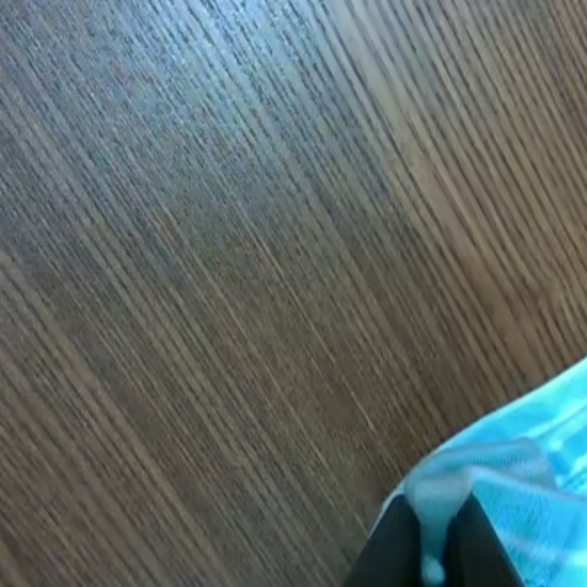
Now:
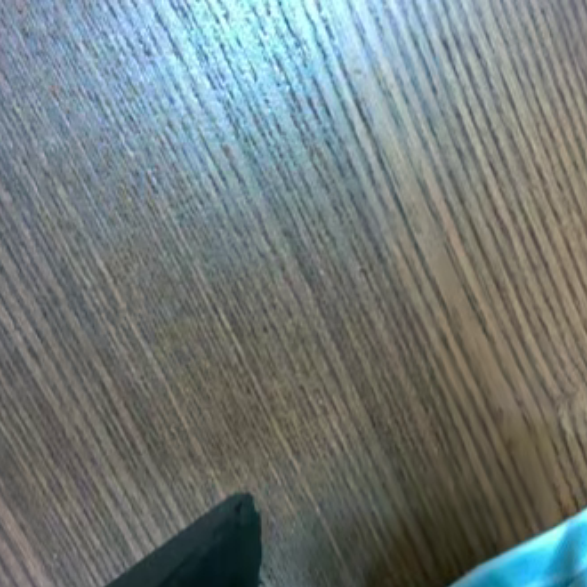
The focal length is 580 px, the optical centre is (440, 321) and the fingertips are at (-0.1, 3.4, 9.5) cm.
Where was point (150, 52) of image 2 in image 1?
[187, 39]
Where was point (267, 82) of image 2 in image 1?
[280, 55]
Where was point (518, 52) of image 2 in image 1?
[478, 10]
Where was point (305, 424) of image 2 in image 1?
[336, 325]
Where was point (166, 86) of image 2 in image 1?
[202, 65]
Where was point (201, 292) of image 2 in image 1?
[245, 226]
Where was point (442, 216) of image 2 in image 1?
[429, 150]
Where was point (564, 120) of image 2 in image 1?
[522, 63]
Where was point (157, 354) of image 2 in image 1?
[216, 278]
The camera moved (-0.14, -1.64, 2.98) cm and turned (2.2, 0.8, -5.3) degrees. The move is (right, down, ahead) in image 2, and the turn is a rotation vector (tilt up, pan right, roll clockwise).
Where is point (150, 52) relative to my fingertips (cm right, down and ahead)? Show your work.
Match in image 1: (187, 39)
Lens distortion: small
With the camera's turn undone = (187, 39) rotated by (-2.2, -0.8, 5.3) degrees = (208, 42)
Parallax in x = 208 − 150 = 58 px
Pixels from centre = 208 − 440 = -232 px
Depth = (focal length × move right − pixels from centre × move ahead) / parallax = (580 × (-0.14) − (-232) × 2.98) / 58 = (-81.2 − (-691.36)) / 58 = 610.16 / 58 = 10.5 cm
Right of the camera = (x − centre x) × depth / focal length = (150 − 440) × 10.5 / 580 = -5.2 cm
Down from the camera = (y − centre y) × depth / focal length = (52 − 321) × 10.5 / 580 = -4.9 cm
Offset = (right, down, depth) − fingertips = (-5.2, -4.9, 10.5) − (-0.1, 3.4, 9.5) = (-5.1, -8.3, 1.0) cm
Between the fingers? no
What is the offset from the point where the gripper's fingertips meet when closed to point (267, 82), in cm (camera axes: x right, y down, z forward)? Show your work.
Match in image 1: (280, 55)
Lens distortion: small
With the camera's turn undone = (280, 55) rotated by (-2.2, -0.8, 5.3) degrees = (298, 67)
Parallax in x = 298 − 267 = 31 px
Pixels from centre = 298 − 440 = -142 px
Depth = (focal length × move right − pixels from centre × move ahead) / parallax = (580 × (-0.14) − (-142) × 2.98) / 31 = (-81.2 − (-423.16)) / 31 = 341.96 / 31 = 11.0 cm
Right of the camera = (x − centre x) × depth / focal length = (267 − 440) × 11.0 / 580 = -3.3 cm
Down from the camera = (y − centre y) × depth / focal length = (82 − 321) × 11.0 / 580 = -4.5 cm
Offset = (right, down, depth) − fingertips = (-3.3, -4.5, 11.0) − (-0.1, 3.4, 9.5) = (-3.2, -7.9, 1.5) cm
Between the fingers? no
